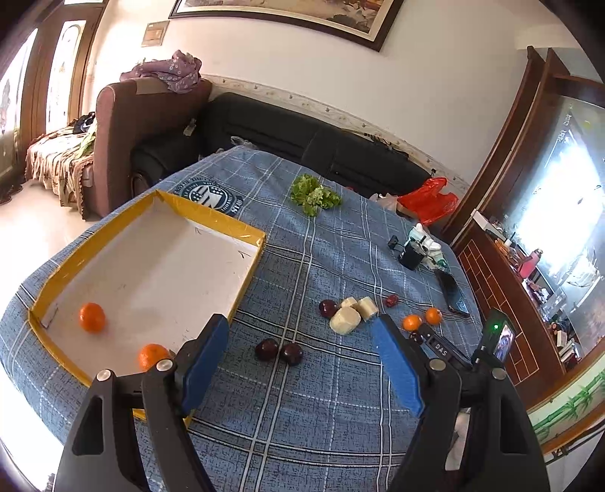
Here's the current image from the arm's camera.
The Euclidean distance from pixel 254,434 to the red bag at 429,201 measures 1370 millimeters.
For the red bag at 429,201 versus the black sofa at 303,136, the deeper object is the black sofa.
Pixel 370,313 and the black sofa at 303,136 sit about 1421 millimeters from each other.
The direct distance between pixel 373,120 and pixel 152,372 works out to 1888 millimeters.
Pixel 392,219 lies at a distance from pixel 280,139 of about 1095 millimeters.
